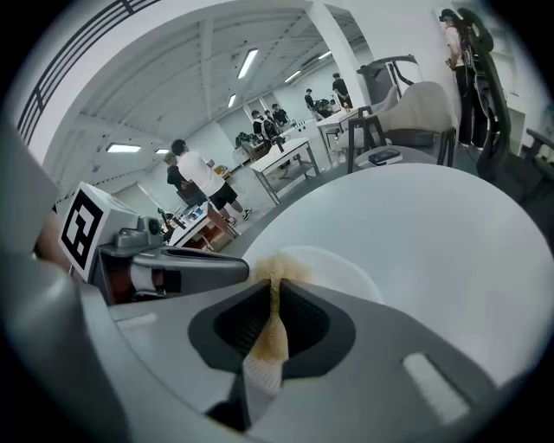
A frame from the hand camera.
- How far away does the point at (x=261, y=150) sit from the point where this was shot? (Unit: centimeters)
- It's about 320 centimetres away.
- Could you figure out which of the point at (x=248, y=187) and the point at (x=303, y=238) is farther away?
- The point at (x=248, y=187) lies farther out.
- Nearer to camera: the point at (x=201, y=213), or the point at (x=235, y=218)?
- the point at (x=201, y=213)
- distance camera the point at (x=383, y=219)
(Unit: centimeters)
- Close to 15 centimetres.
